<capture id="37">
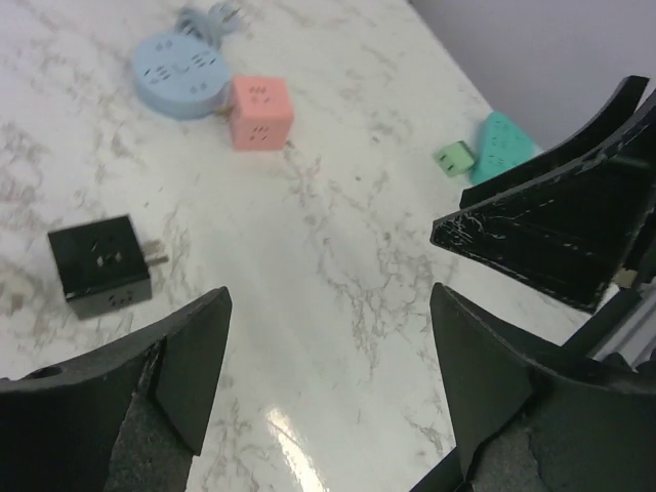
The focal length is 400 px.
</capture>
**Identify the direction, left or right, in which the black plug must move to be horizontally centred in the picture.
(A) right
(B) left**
A

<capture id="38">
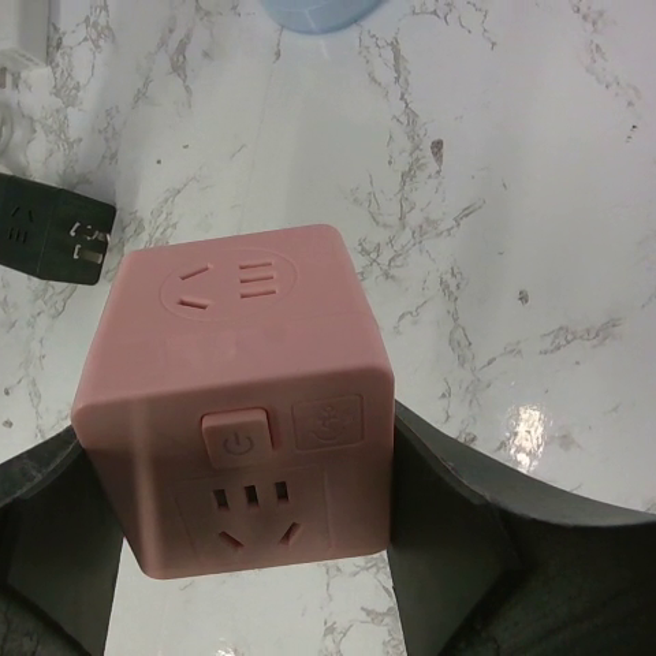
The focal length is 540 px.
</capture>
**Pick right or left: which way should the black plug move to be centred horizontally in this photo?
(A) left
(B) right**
B

